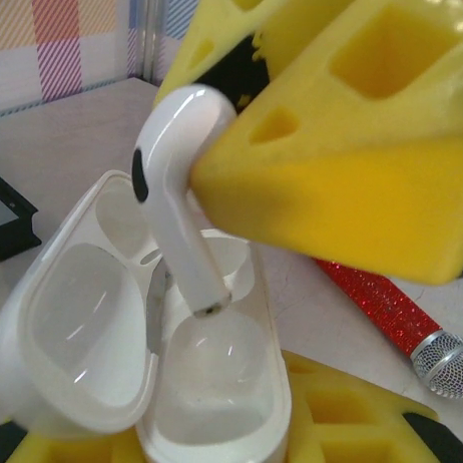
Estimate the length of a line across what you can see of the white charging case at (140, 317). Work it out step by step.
Physical span ~ 3.9 cm
Edges: (16, 287), (280, 351)
Span in the image = sqrt((280 - 16)**2 + (351 - 287)**2) = 272 px
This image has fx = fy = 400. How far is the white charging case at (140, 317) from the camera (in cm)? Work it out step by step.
Depth = focal length * physical span / span in the image = 400 * 3.9 / 272 = 5.7 cm
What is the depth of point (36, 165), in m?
0.481
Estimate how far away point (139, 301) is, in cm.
6.5
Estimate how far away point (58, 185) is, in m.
0.458
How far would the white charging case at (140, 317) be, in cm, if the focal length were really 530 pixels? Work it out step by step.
Depth = focal length * physical span / span in the image = 530 * 3.9 / 272 = 7.6 cm
